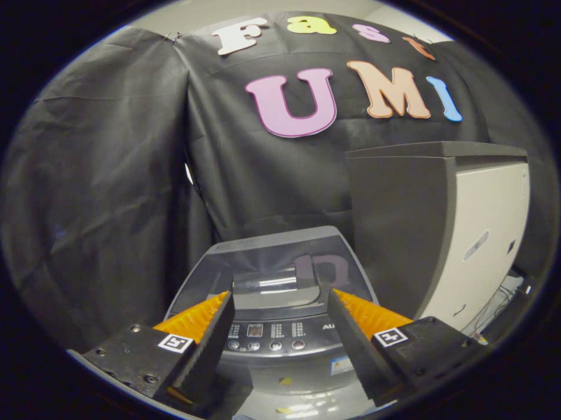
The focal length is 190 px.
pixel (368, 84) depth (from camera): 18.3 in.
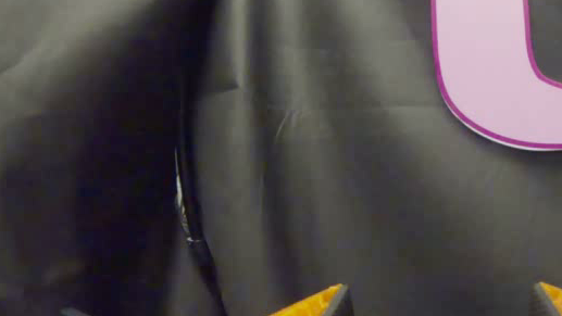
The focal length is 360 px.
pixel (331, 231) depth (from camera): 14.8 in.
